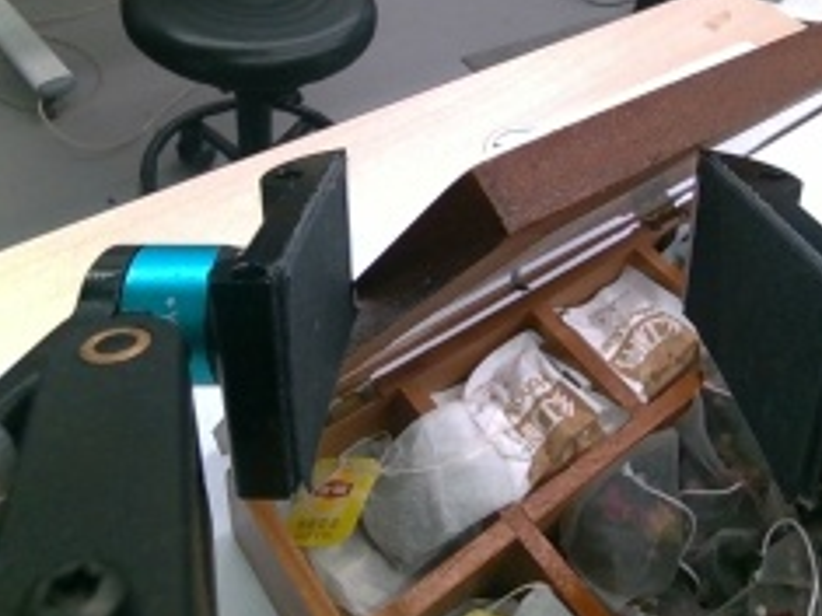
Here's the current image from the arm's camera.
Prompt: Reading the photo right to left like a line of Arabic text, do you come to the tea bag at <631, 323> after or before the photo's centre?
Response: before

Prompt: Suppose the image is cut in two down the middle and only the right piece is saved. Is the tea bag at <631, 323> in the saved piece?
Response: yes

